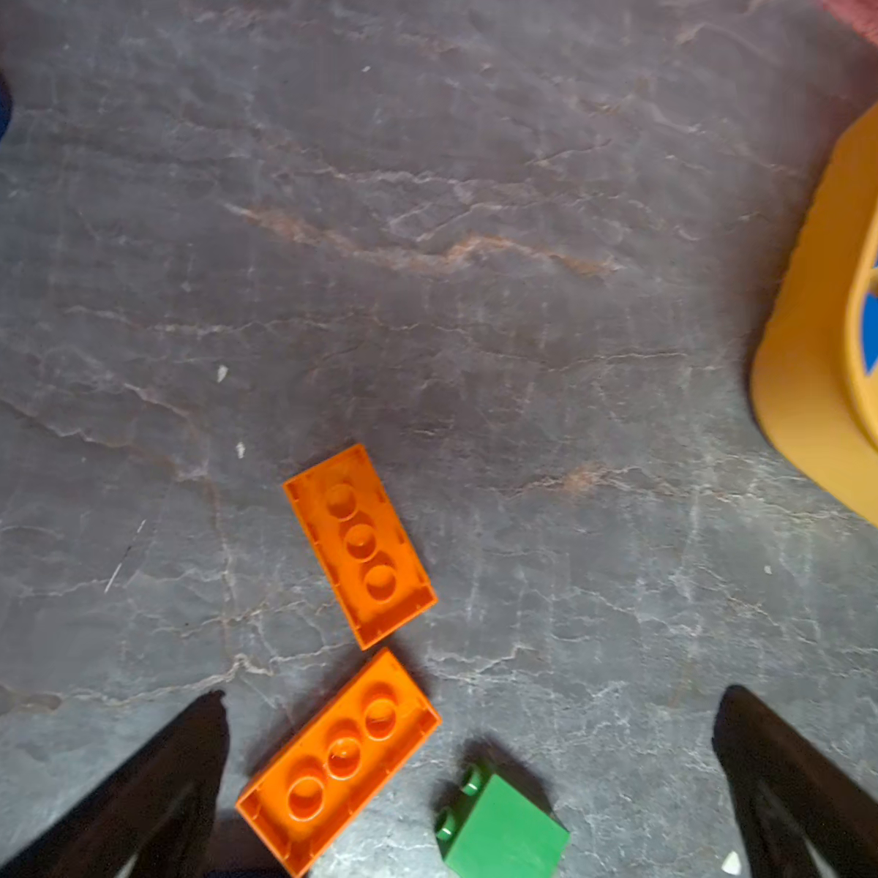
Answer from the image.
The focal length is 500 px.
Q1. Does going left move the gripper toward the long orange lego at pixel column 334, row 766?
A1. yes

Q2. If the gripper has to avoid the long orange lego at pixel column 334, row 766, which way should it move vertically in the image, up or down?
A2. up

